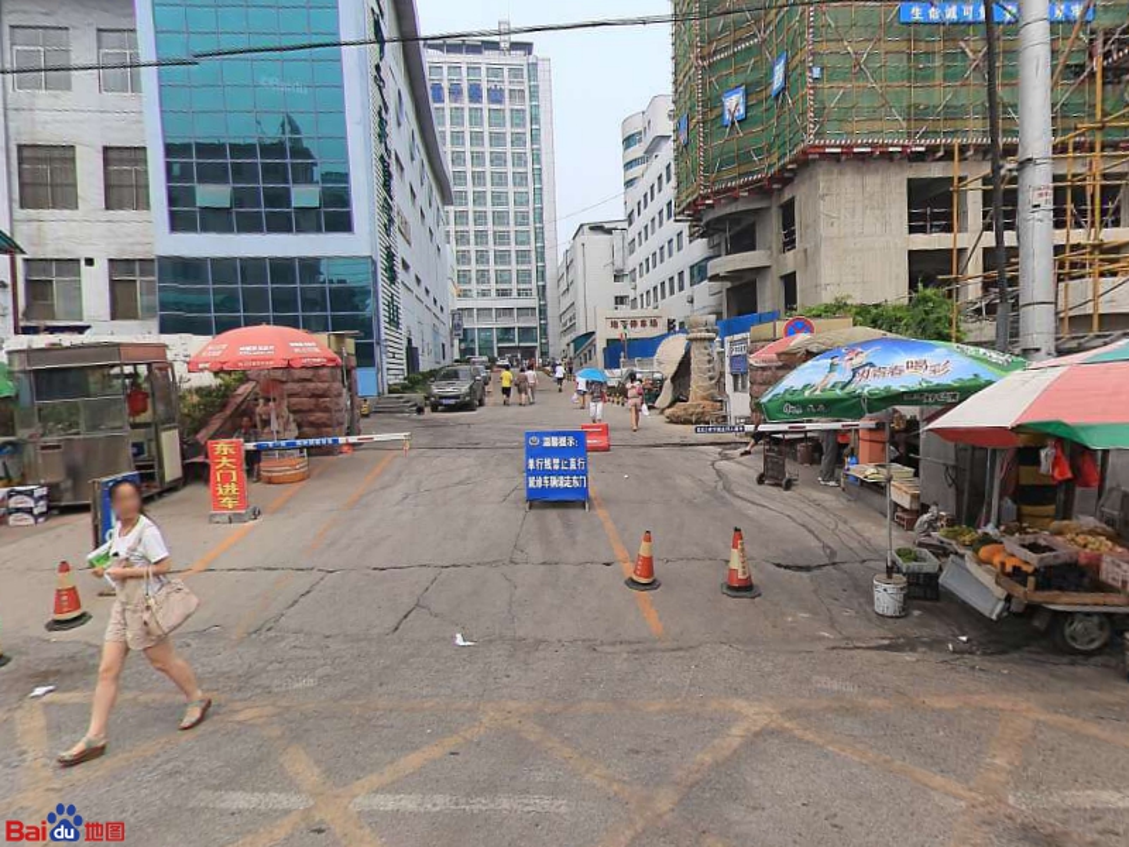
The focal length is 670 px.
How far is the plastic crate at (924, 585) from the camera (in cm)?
660.5
